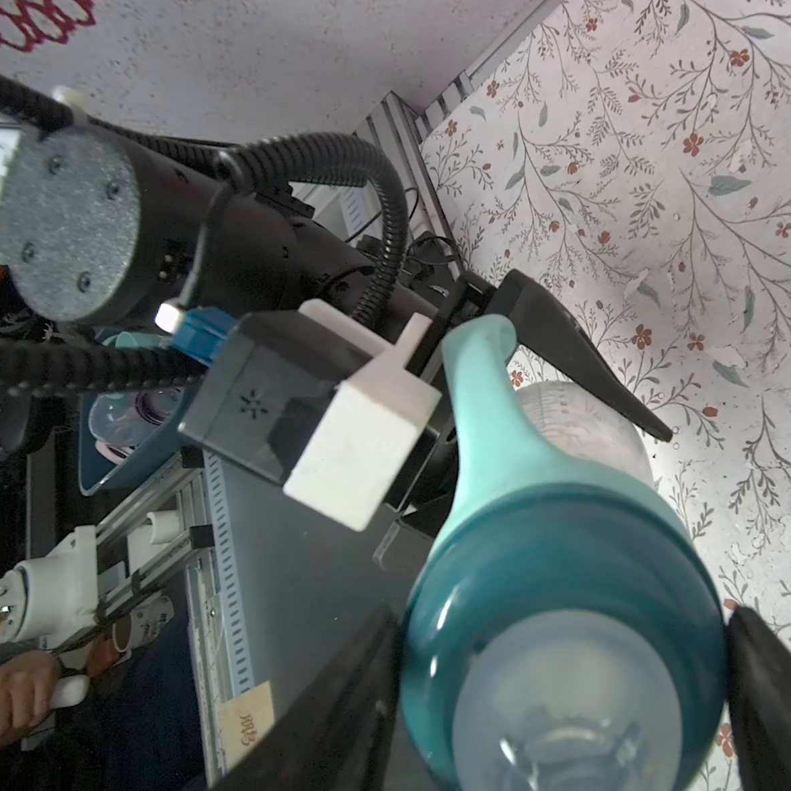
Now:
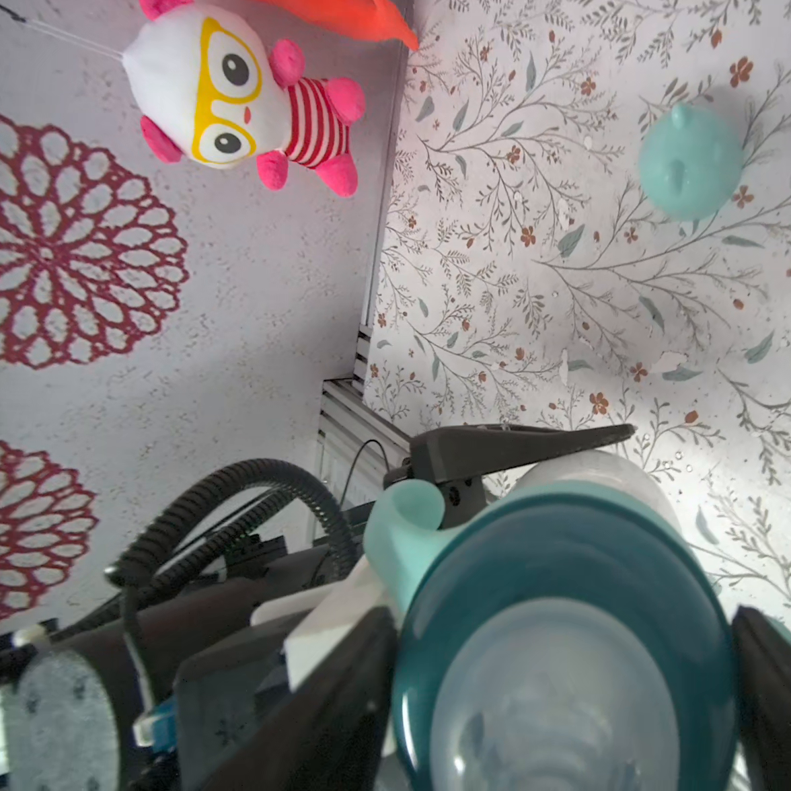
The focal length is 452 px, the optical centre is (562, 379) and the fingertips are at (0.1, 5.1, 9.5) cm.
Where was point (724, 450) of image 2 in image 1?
[715, 456]
